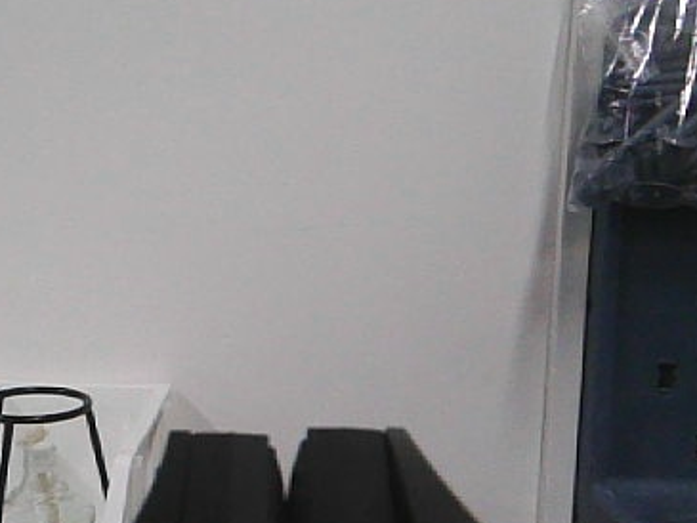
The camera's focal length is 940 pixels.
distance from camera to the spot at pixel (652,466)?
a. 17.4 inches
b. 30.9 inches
b
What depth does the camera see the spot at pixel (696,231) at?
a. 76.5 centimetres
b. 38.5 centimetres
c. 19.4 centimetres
a
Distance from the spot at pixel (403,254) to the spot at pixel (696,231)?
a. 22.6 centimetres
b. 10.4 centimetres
a
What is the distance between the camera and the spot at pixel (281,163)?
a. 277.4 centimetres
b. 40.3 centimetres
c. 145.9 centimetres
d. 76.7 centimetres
d
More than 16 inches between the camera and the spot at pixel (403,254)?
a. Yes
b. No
a
